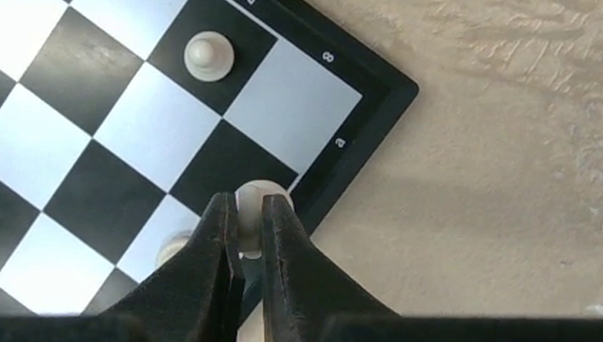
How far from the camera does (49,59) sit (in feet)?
0.656

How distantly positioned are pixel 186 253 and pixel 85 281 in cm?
12.3

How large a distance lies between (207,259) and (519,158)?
152mm

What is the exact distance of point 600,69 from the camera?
0.710 ft

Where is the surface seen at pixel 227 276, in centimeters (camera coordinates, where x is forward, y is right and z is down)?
(9.7, -1.2, 1.6)

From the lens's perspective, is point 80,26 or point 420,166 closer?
point 80,26

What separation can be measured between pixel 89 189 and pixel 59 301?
4.1 cm

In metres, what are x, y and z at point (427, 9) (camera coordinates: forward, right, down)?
(0.214, 0.043, -0.055)

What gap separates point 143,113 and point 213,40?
0.113 ft

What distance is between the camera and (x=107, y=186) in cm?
20.6

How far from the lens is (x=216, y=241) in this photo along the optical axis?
10.9cm

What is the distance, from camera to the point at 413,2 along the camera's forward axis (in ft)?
0.699

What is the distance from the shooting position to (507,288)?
228 millimetres

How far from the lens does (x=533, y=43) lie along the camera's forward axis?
215mm

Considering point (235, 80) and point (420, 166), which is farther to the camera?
point (420, 166)

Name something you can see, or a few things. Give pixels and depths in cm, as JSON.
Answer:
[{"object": "white pawn", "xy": [207, 55], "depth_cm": 18.3}]

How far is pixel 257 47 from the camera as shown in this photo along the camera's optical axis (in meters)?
0.199
